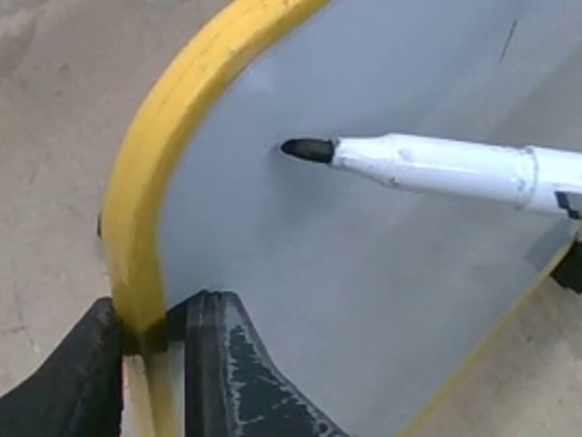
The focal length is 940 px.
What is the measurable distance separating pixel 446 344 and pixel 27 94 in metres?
0.21

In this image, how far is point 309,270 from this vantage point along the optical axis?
17.5cm

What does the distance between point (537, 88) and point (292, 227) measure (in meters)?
0.10

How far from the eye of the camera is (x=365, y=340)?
0.23 meters

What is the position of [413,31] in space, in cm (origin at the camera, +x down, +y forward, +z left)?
(-3.0, 15.2, -2.0)

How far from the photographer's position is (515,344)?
1.416 feet

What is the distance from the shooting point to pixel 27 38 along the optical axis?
41.2 cm

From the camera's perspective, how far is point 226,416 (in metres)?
0.10

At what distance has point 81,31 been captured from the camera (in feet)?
1.38

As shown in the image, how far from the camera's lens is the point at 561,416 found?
0.42 meters

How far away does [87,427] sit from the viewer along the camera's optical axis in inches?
3.77

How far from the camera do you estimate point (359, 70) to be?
0.14 m

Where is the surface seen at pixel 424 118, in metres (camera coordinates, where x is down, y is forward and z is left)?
(-0.019, 0.179, -0.025)

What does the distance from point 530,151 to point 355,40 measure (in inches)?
1.23

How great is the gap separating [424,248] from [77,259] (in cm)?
19.4

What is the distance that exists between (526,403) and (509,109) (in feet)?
0.77

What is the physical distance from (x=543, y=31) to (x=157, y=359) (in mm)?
117

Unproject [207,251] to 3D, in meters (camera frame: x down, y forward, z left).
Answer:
(0.005, 0.136, 0.012)
